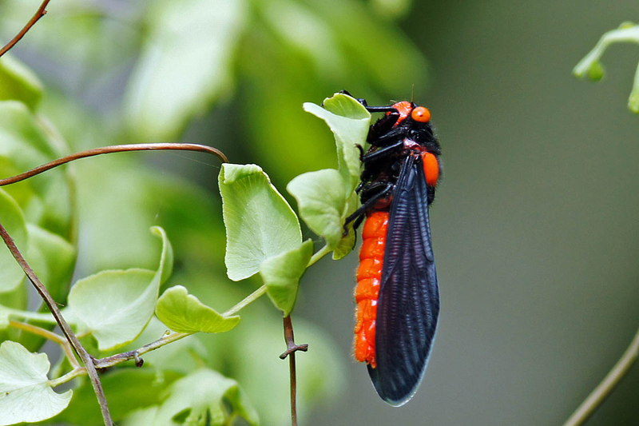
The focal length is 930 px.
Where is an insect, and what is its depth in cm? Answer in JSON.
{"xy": [397, 252], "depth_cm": 9.0}
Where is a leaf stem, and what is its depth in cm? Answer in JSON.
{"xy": [139, 351], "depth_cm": 6.5}
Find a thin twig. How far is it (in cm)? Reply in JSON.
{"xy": [291, 364], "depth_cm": 6.6}
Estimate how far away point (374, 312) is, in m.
0.087
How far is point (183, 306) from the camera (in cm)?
6.2
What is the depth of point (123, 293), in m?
0.071
